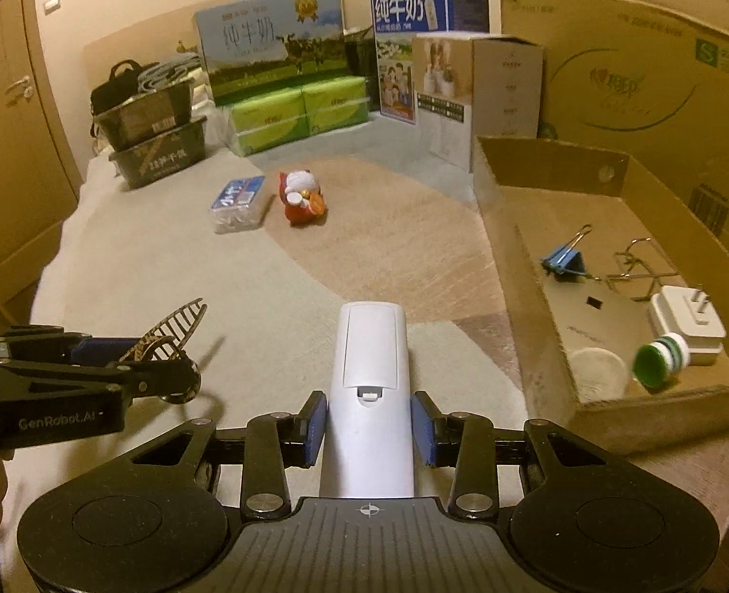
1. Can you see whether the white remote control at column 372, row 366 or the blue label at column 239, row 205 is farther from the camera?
the blue label
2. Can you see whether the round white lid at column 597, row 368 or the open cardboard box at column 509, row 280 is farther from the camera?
the open cardboard box
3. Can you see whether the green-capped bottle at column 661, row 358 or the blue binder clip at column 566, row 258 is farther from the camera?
the blue binder clip
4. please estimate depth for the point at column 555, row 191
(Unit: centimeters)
37.8 cm
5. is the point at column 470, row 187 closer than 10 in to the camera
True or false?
false
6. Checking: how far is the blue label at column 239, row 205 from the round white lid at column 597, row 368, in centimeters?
34.7 cm
